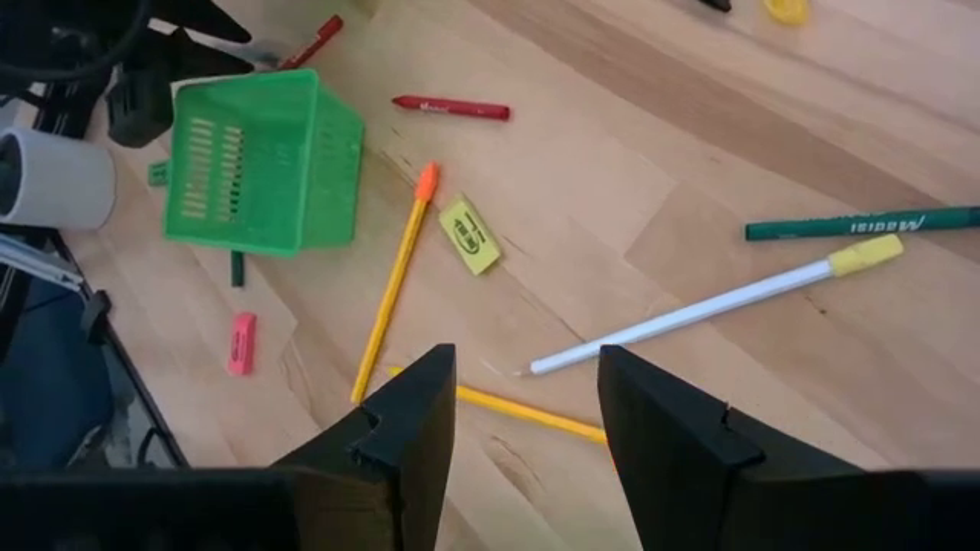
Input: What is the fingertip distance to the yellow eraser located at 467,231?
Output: ~19.3 cm
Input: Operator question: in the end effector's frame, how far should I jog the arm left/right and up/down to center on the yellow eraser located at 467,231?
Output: 2.1 cm left, 2.2 cm down
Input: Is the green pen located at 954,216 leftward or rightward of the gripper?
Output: right
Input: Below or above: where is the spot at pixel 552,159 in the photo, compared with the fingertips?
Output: above
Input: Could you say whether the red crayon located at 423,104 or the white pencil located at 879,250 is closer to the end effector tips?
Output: the white pencil
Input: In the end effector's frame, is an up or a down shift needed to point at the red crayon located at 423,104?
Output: up
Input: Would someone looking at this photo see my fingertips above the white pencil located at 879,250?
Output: no
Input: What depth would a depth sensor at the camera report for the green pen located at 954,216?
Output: ~18.7 cm
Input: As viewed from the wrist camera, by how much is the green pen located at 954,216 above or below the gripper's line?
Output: 1.2 cm up
